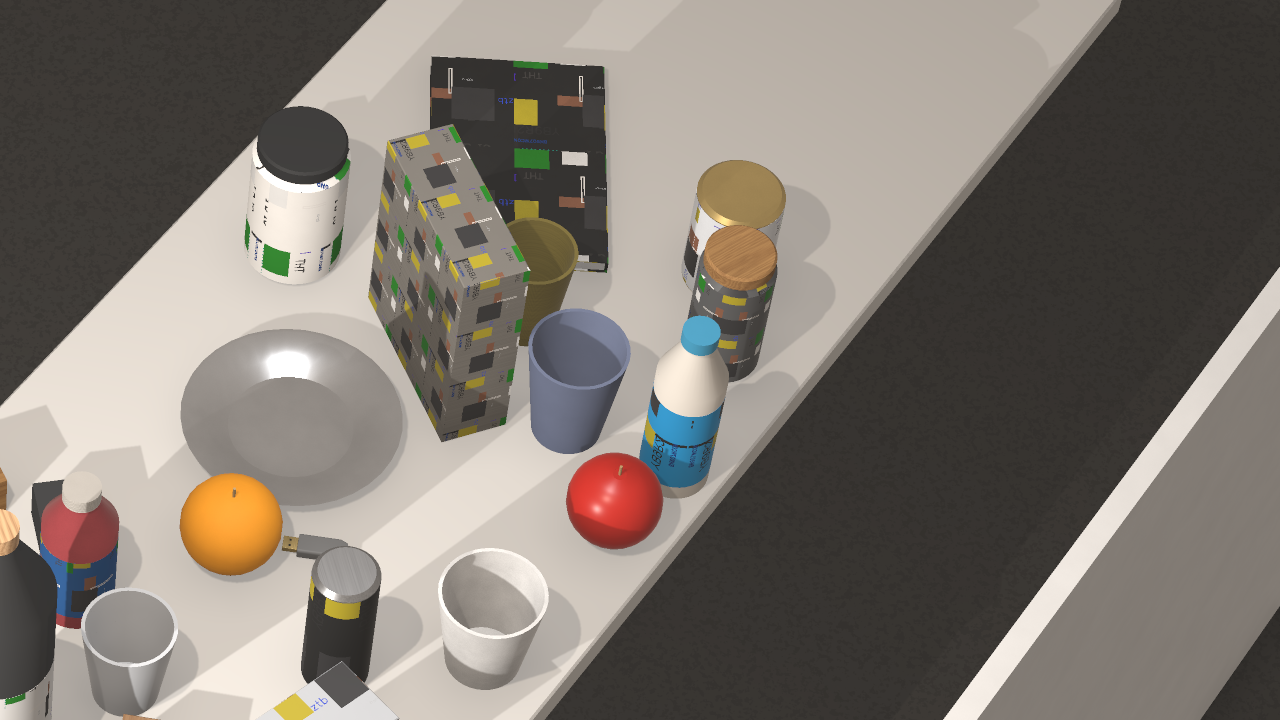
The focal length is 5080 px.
How far does pixel (754, 481) lie from the point of view of this shot?
4.92 m
How far does pixel (462, 414) lie from the point of view of this shot?
4.09 m
How far does the book at (533, 140) lie from the point of view of this shot?
4.30 m
How far does the plug at (310, 545) lie from the point of view of this shot?
4.02 m
How far does pixel (704, 590) lie from the point of view of this shot?
4.83 m
How far does pixel (286, 492) lie from the point of view of this shot?
4.04 m
